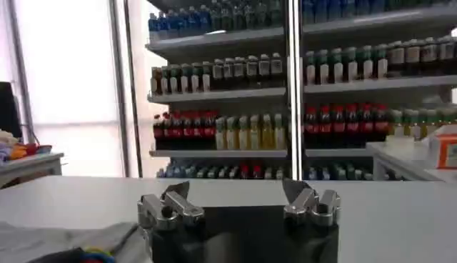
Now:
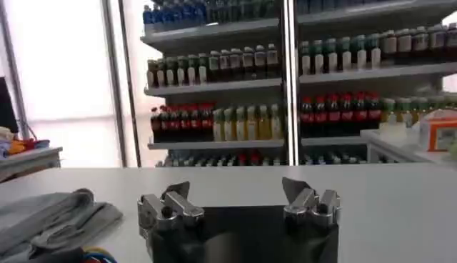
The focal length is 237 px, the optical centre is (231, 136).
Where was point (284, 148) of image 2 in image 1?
[287, 159]
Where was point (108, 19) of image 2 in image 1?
[115, 26]
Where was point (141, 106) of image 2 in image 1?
[144, 113]
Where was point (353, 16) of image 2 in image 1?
[359, 26]
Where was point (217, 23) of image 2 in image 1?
[222, 32]
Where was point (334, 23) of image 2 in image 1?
[340, 33]
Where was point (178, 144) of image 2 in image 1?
[180, 152]
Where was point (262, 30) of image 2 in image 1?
[267, 39]
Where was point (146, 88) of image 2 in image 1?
[150, 95]
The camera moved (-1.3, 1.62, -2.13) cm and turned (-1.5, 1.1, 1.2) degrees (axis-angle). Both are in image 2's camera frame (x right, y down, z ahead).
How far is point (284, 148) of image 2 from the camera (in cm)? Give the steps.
Same point in image 1: (287, 159)
Lens distortion: small
With the camera's turn undone = (287, 159) rotated by (1.5, -1.1, -1.2) degrees = (283, 152)
Shift in y = 152 - 148 = 4 px, too small to triangulate
Depth ≈ 134.3 cm
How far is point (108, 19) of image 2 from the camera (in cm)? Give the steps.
Same point in image 1: (115, 26)
Lens distortion: small
With the camera's turn undone = (115, 26) rotated by (1.5, -1.1, -1.2) degrees = (105, 20)
Shift in x = 105 - 108 = -3 px, too small to triangulate
Depth ≈ 217.5 cm
